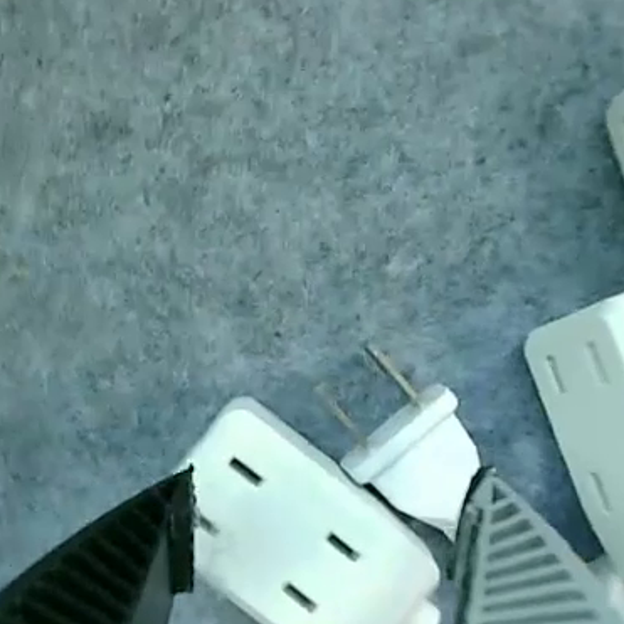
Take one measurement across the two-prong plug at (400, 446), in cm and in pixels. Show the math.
True size ~ 2.3 cm
Opposite edges: (377, 489), (435, 385)
Size in the image = sqrt((435 - 377)**2 + (489 - 385)**2) = 119 px
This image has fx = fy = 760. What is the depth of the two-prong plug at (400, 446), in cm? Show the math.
Distance = focal length * true size / size in the image = 760 * 2.3 / 119 = 14.7 cm
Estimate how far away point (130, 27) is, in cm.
14.8
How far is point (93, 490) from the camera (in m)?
0.154
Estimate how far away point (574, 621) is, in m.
0.093
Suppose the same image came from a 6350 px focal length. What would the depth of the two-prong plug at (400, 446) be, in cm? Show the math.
Distance = focal length * true size / size in the image = 6350 * 2.3 / 119 = 122.7 cm
